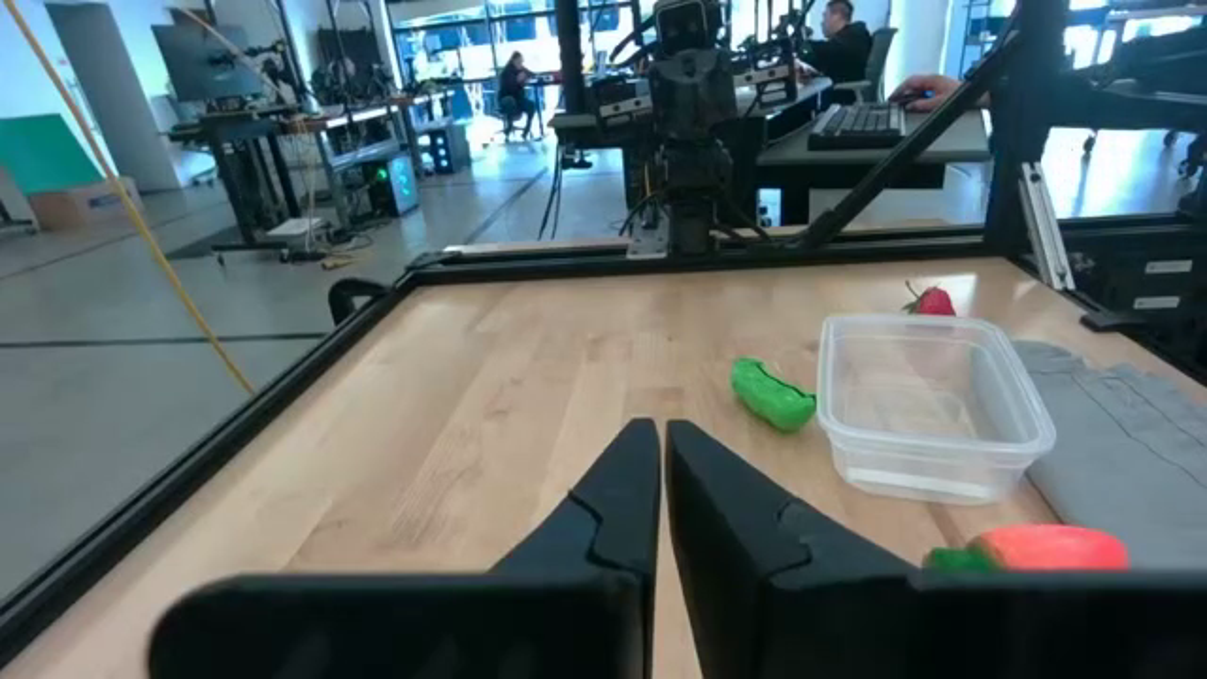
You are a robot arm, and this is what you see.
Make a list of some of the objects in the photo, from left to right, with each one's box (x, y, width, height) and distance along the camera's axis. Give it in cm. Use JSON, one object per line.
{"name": "cardboard box", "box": [28, 177, 113, 53], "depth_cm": 520.8}
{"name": "computer monitor", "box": [153, 25, 109, 77], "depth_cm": 378.2}
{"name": "computer tower", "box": [362, 155, 57, 62], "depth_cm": 446.1}
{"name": "computer tower", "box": [417, 121, 54, 53], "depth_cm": 491.9}
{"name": "office chair", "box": [498, 96, 24, 42], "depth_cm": 487.8}
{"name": "green toy cucumber", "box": [732, 356, 85, 76], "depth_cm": 42.0}
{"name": "black keyboard", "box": [809, 104, 96, 47], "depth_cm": 106.8}
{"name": "clear plastic container", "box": [818, 315, 238, 189], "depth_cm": 43.9}
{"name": "red toy strawberry", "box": [903, 283, 53, 34], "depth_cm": 54.6}
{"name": "red toy vegetable", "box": [924, 524, 206, 47], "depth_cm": 28.0}
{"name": "gray cloth", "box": [1015, 341, 192, 229], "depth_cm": 35.3}

